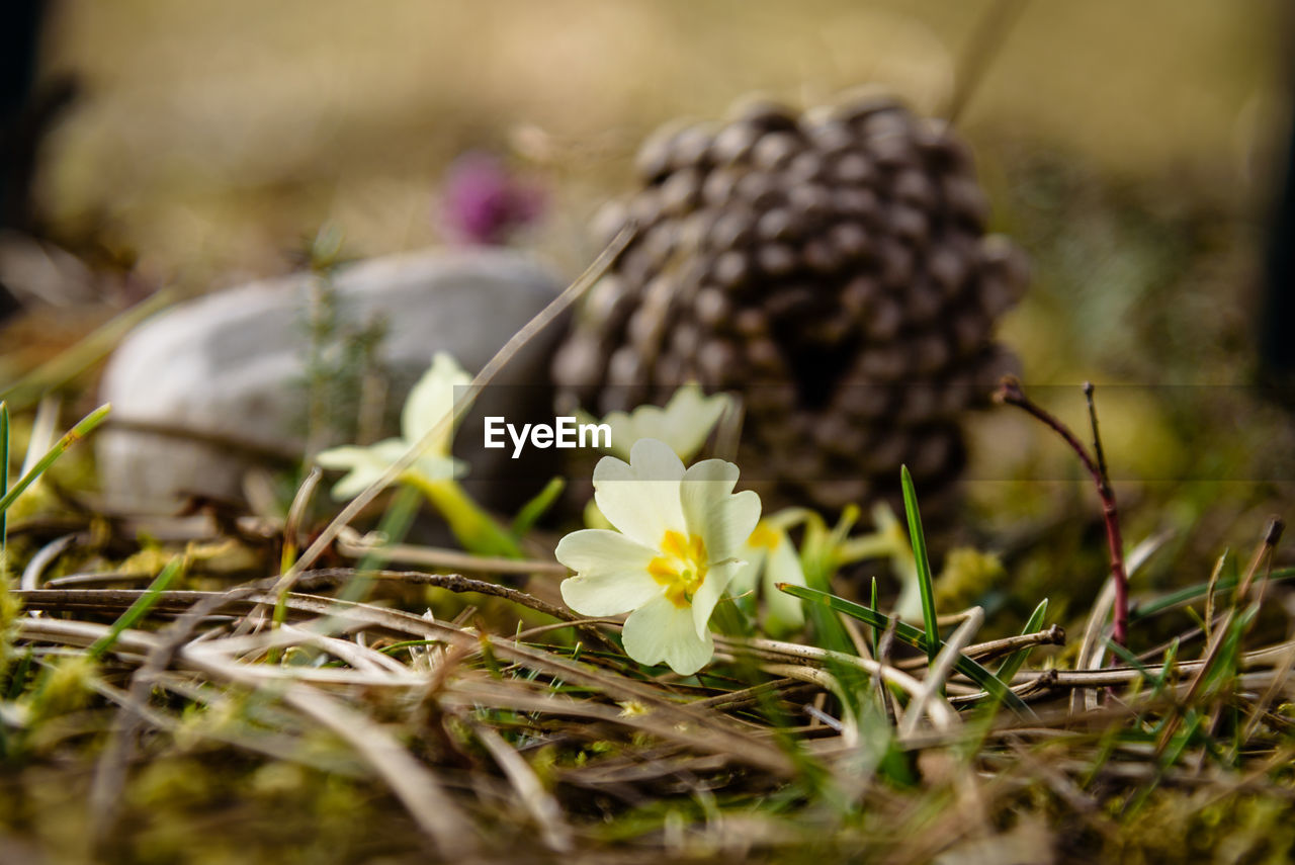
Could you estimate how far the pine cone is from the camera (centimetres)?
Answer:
Close to 21.5 cm.
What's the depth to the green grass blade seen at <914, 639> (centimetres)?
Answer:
Estimated at 13.0 cm.
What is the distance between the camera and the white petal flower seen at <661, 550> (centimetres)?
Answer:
The white petal flower seen at <661, 550> sits about 13.0 cm away.
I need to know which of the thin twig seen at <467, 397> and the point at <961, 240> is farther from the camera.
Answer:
Probably the point at <961, 240>.
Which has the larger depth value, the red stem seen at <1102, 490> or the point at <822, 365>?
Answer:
It would be the point at <822, 365>.
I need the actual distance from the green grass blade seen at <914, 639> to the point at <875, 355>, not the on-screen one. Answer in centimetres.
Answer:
Straight line: 9.8 cm.
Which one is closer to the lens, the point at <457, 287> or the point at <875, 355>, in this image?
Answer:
The point at <875, 355>.
